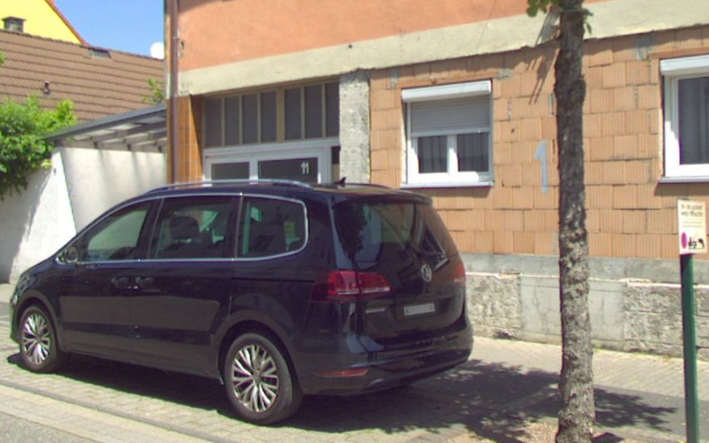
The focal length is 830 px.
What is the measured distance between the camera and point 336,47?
11.0 metres

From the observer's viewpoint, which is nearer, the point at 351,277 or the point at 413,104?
the point at 351,277

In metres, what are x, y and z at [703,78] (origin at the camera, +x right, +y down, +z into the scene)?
(3.54, -1.42, 8.67)

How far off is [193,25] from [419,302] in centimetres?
820

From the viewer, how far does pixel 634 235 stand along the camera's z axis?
345 inches

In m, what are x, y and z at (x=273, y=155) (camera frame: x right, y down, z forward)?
(-1.18, -0.95, 12.09)

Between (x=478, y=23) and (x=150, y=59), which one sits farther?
(x=150, y=59)

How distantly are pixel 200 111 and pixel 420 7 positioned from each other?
435cm

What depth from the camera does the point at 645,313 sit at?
28.4 feet

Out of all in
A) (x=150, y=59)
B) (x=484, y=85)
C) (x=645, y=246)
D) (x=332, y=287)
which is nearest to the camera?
(x=332, y=287)

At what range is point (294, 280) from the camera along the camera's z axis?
5.65 m

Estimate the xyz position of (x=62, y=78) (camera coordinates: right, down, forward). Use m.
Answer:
(-9.10, -4.33, 25.30)

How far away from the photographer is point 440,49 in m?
10.0

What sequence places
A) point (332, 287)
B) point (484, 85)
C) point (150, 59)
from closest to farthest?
point (332, 287)
point (484, 85)
point (150, 59)

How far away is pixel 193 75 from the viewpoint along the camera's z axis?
41.8ft

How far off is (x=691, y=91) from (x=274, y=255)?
17.2 ft

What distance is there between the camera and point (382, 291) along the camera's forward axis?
18.6 ft

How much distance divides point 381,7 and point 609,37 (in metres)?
2.99

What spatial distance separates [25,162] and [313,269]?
11489 millimetres

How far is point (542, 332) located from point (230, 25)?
6294 millimetres

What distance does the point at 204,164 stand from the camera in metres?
13.0

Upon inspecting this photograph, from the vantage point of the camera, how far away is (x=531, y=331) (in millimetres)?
9395

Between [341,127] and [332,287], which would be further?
[341,127]
